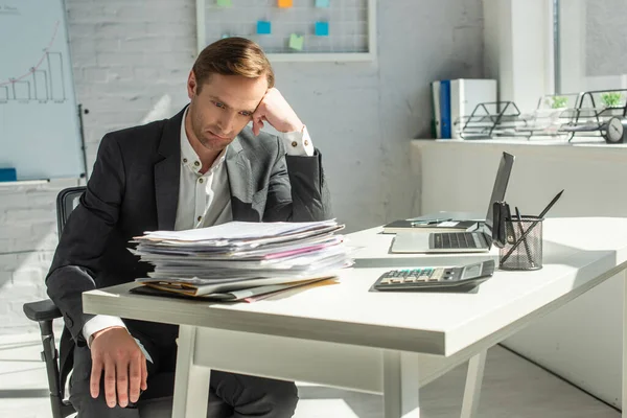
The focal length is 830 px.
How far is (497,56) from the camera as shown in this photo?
4086 millimetres

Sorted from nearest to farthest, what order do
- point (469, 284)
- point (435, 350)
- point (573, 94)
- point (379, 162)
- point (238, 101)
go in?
point (435, 350) → point (469, 284) → point (238, 101) → point (573, 94) → point (379, 162)

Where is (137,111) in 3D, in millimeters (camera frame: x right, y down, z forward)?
(-838, -465, 3939)

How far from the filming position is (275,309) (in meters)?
1.17

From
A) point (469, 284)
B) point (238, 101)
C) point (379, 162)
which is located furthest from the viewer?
point (379, 162)

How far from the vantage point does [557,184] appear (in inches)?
119

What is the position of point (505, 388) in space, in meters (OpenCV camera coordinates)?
(0.70, 0.65, 3.02)

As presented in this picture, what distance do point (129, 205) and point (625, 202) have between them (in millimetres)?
1629

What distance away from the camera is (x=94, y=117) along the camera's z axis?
3.89 m

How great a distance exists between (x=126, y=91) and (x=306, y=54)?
0.88 meters

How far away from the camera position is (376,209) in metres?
4.24

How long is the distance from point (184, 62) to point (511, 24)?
5.10 ft

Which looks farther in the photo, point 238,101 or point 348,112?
point 348,112

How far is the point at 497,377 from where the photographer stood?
3146mm

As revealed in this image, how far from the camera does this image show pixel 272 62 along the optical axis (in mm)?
4020

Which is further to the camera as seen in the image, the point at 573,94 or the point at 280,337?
the point at 573,94

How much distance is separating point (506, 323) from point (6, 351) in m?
3.05

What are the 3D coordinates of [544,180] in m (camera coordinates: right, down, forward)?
(0.87, -0.11, 3.11)

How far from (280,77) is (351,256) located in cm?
251

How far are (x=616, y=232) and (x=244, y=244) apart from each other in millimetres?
982

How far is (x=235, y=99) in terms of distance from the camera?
5.93ft

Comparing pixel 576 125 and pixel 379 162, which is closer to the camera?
pixel 576 125

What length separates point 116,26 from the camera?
3.88 m
